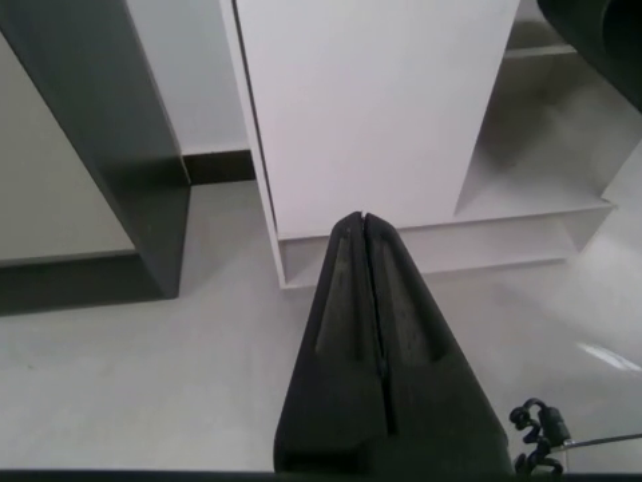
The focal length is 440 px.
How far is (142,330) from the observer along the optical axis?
0.591 m

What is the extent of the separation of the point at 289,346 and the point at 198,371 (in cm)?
11.9

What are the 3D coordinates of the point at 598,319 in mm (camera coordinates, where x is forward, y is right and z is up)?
(587, 381, -108)

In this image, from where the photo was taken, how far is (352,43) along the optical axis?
1.148ft

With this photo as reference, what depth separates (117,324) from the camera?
1.954 ft

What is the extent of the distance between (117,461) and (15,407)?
15.6 cm

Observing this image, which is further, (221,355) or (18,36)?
(221,355)

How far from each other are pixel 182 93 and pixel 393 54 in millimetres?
381

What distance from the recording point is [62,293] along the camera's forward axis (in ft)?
1.969

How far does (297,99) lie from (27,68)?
21.0cm

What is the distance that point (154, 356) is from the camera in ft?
1.867

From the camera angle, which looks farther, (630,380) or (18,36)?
(630,380)

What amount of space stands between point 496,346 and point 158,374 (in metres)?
0.441

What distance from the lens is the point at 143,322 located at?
1.962 feet

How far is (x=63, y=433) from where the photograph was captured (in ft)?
1.685

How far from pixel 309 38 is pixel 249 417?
0.415 m

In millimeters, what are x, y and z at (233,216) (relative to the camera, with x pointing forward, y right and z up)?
(712, -142, 40)

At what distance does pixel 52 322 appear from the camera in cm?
60.0

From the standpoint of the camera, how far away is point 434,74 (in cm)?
37.8

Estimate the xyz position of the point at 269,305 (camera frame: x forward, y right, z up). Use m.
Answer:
(0.611, -0.072, -0.091)
